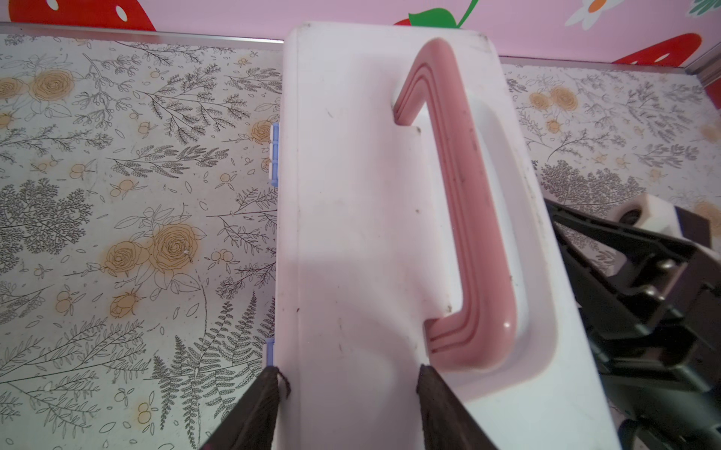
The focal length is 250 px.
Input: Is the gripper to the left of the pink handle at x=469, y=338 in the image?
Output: yes
